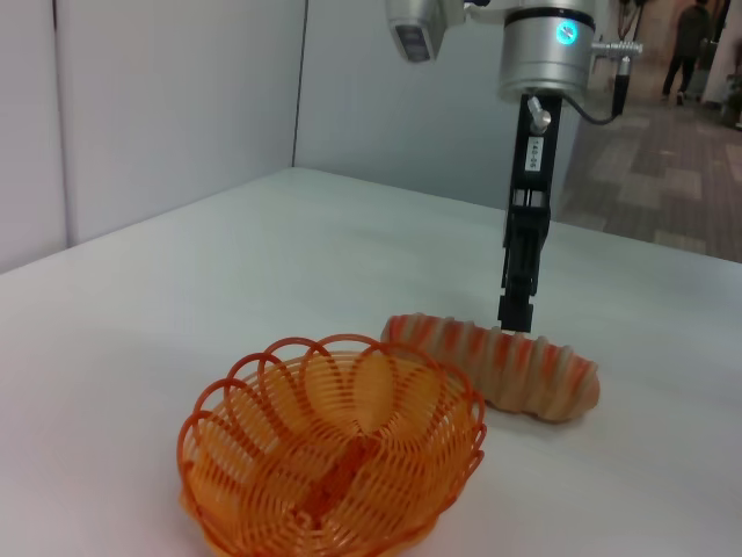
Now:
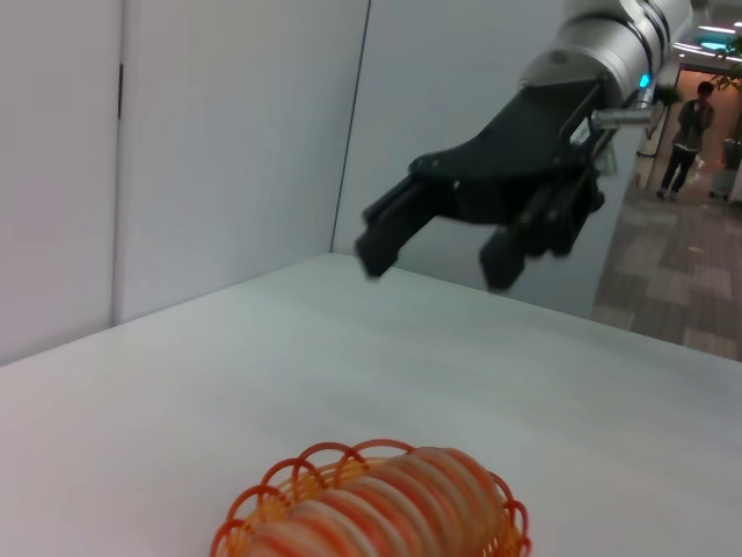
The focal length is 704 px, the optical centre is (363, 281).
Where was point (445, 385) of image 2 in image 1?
[412, 286]
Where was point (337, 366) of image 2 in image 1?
[305, 273]
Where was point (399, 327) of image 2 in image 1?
[366, 235]
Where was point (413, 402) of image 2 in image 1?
[380, 303]
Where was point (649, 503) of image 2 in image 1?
[609, 381]
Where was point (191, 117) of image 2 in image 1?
[135, 24]
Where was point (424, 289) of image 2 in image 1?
[391, 198]
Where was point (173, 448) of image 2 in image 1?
[141, 357]
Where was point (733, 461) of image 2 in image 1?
[692, 340]
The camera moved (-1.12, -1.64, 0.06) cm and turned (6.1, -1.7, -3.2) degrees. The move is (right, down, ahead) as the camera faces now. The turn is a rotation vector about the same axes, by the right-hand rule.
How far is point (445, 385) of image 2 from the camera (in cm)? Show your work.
In image 1: (412, 286)
Lens distortion: small
Corrected for the turn = (412, 286) rotated by (-6.1, 1.7, 3.2) degrees = (431, 365)
Parallax in y = 365 - 385 = -20 px
Pixels from centre = 365 - 281 = 84 px
Depth = (focal length · move down - pixels from centre · move ahead) / parallax = (704 · (-1.64) - 84 · 0.06) / (-20) = (-1154.56 - 5.04) / (-20) = -1159.6 / (-20) = 58.0 cm
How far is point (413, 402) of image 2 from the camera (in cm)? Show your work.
In image 1: (380, 303)
Lens distortion: small
Corrected for the turn = (380, 303) rotated by (-6.1, 1.7, 3.2) degrees = (398, 380)
Parallax in y = 380 - 402 = -22 px
Pixels from centre = 380 - 281 = 99 px
Depth = (focal length · move down - pixels from centre · move ahead) / parallax = (704 · (-1.64) - 99 · 0.06) / (-22) = (-1154.56 - 5.94) / (-22) = -1160.5 / (-22) = 52.8 cm
